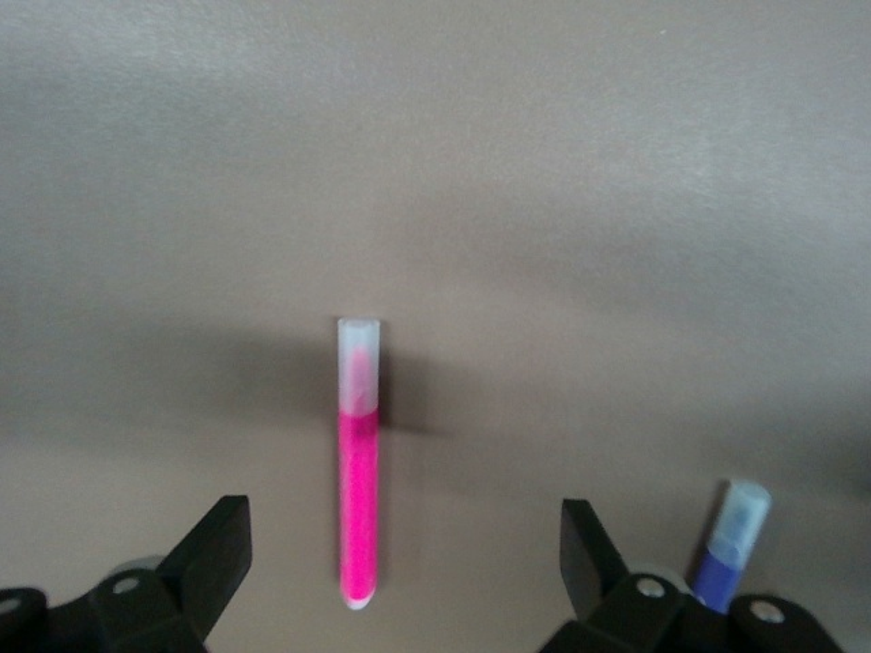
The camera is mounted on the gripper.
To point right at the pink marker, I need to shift 2.2 cm left and 0.3 cm up.
